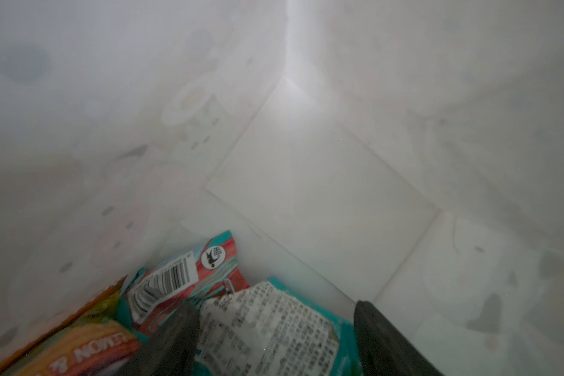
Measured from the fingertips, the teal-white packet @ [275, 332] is 0.3 inches away.
